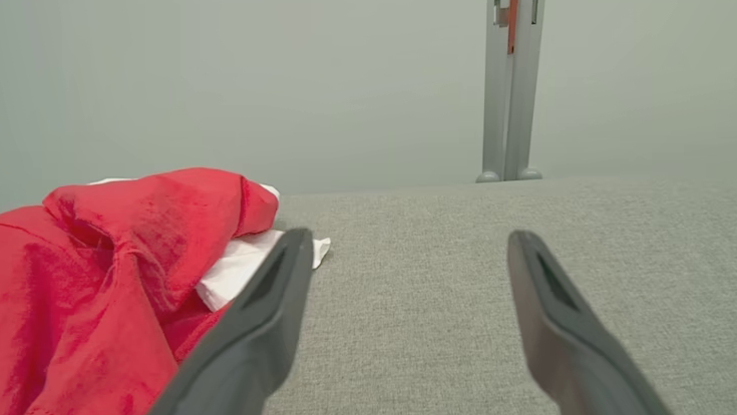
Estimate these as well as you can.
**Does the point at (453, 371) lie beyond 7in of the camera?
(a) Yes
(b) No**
(a)

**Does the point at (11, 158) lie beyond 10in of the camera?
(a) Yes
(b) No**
(a)

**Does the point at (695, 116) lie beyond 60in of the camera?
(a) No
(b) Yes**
(a)

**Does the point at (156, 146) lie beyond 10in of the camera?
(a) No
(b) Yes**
(b)

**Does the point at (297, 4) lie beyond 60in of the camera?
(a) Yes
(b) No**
(b)

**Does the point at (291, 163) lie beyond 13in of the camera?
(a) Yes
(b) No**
(a)

